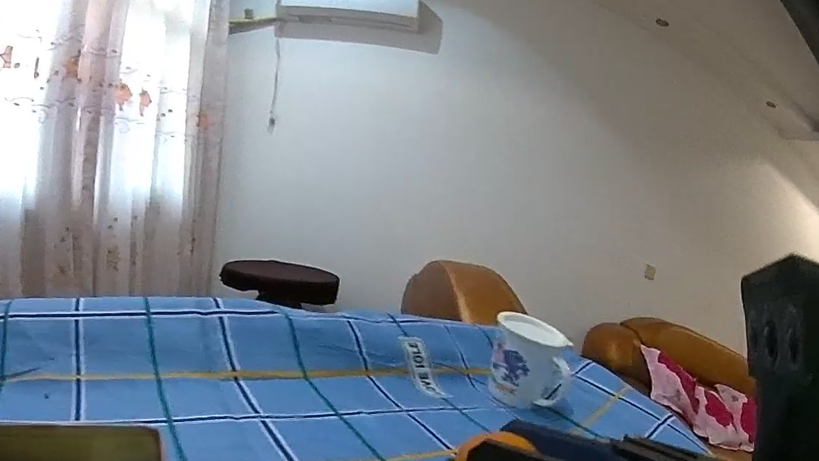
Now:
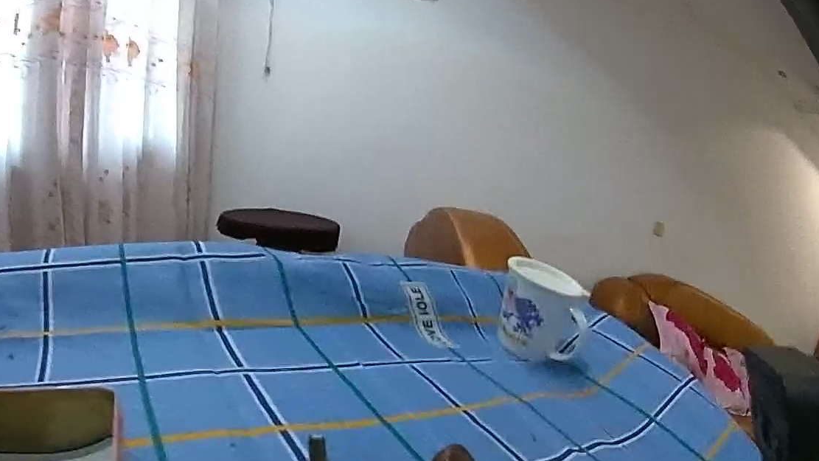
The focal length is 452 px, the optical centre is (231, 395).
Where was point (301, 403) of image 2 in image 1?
[312, 445]
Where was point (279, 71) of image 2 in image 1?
[283, 124]
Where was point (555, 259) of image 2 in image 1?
[544, 309]
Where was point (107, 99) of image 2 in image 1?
[119, 147]
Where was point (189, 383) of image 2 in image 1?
[212, 427]
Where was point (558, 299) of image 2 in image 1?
[543, 350]
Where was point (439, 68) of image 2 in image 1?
[438, 122]
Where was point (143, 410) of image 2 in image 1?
[174, 449]
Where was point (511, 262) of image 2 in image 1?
[500, 316]
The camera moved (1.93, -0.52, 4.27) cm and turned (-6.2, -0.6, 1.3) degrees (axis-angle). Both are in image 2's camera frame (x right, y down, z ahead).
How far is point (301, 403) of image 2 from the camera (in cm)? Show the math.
In image 1: (312, 445)
Lens distortion: small
Corrected for the turn = (312, 445) rotated by (6.2, 0.6, -1.3) degrees = (317, 394)
Disparity in x = 317 - 301 = 16 px
Pixels from centre = 317 - 231 = 86 px
Depth = (focal length × move right - pixels from centre × move ahead) / disparity = (452 × 1.93 - 86 × 4.27) / 16 = (872.36 - 367.22) / 16 = 505.14 / 16 = 31.6 cm
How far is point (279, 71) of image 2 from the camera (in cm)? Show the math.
In image 1: (283, 124)
Lens distortion: too large to triangulate
Depth ≈ 205.4 cm
